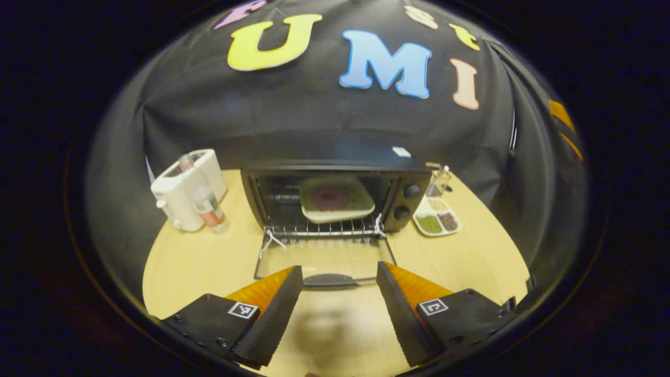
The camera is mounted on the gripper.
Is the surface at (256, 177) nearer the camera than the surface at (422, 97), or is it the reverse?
surface at (256, 177)
